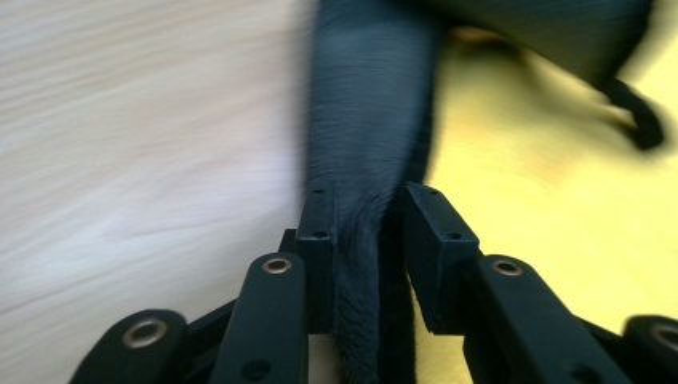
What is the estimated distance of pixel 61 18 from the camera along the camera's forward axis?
0.455 ft

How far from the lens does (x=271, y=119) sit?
0.451 feet

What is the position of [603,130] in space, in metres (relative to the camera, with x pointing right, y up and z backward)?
(0.129, 0.030, -0.169)

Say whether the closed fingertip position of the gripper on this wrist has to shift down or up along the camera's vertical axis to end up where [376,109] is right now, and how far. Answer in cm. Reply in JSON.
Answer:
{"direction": "up", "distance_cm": 3.8}

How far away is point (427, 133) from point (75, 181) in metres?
0.127

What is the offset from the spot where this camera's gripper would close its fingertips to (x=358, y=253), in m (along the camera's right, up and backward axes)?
(-0.004, -0.010, 0.015)

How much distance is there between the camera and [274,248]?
11.7 centimetres

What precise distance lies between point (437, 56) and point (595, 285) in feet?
0.377

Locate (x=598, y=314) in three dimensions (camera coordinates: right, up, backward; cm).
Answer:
(9.1, -4.3, -12.0)

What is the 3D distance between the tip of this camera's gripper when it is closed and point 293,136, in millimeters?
40

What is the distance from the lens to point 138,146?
0.123 meters

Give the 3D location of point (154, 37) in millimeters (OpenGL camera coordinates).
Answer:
(-77, 64, -143)

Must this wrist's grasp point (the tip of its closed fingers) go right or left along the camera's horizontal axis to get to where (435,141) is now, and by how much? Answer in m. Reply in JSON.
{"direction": "right", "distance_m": 0.029}

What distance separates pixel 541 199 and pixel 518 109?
46 millimetres

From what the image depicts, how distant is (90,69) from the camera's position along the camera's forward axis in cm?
13.2

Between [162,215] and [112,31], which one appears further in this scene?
[112,31]

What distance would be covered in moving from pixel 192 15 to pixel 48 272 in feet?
0.374

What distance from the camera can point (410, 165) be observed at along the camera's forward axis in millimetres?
123

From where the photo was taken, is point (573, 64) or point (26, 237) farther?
point (573, 64)

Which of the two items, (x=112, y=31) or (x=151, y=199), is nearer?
(x=151, y=199)

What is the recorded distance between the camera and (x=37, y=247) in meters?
0.106

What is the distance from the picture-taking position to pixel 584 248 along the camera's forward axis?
0.139 metres

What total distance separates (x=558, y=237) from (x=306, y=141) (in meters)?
0.108

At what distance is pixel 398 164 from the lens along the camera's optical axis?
0.394 ft

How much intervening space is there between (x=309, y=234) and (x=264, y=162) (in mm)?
62
